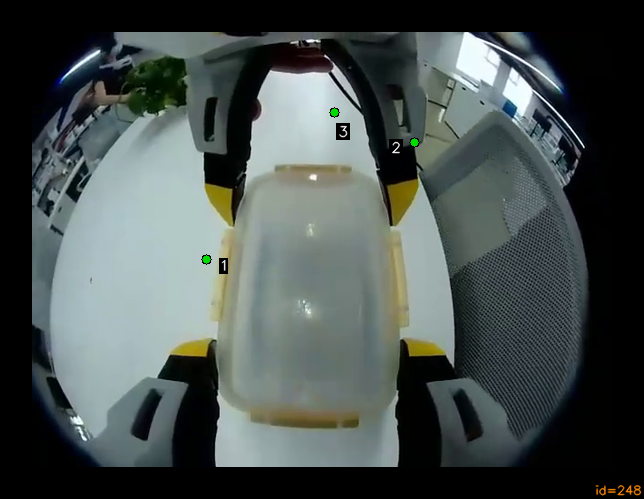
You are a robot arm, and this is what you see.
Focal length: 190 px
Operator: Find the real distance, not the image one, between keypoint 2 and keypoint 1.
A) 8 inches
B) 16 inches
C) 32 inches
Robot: A
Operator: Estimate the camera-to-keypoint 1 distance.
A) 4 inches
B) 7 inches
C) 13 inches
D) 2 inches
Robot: B
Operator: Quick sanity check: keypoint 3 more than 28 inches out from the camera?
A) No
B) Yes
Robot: A
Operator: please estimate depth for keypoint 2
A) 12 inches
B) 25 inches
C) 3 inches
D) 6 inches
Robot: C
